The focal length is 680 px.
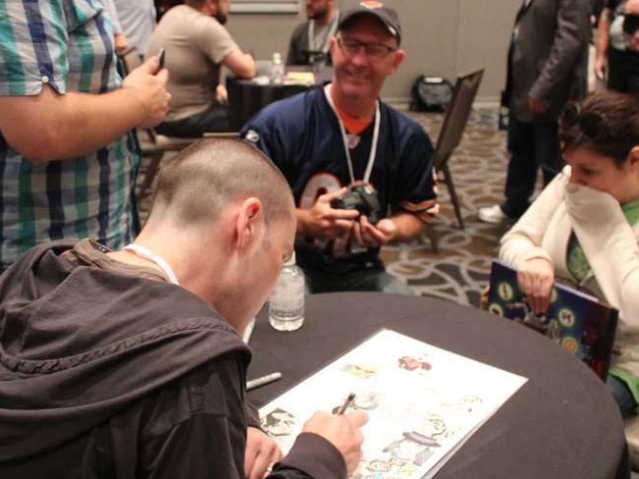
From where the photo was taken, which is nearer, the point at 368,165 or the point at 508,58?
the point at 368,165

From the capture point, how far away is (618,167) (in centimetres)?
176

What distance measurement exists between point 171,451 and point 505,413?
72 centimetres

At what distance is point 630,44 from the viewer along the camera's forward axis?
406 centimetres

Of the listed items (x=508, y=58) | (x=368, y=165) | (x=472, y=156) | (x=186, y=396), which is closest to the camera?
(x=186, y=396)

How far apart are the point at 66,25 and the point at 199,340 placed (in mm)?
854

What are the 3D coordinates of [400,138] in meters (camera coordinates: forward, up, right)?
(2.14, 0.32, 0.26)

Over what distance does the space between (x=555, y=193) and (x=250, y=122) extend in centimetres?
95

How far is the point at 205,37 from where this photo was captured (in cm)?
408

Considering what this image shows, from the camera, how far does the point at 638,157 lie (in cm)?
176

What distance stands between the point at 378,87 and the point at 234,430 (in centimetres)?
151

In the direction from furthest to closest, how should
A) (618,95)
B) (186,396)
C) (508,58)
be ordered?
(508,58) > (618,95) > (186,396)

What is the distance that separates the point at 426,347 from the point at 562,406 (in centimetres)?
30

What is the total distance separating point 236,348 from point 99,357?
0.14 metres

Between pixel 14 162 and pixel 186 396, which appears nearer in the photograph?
pixel 186 396

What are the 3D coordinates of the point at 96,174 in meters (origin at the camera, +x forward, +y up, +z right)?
(1.46, 0.14, -0.49)

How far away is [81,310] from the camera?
0.74 metres

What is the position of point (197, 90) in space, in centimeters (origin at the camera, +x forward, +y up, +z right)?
(426, 94, -77)

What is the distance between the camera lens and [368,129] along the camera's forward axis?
2118 mm

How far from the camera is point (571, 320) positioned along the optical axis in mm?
1666

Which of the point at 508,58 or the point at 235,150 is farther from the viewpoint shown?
the point at 508,58

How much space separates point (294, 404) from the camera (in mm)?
1215

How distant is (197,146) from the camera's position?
100 centimetres
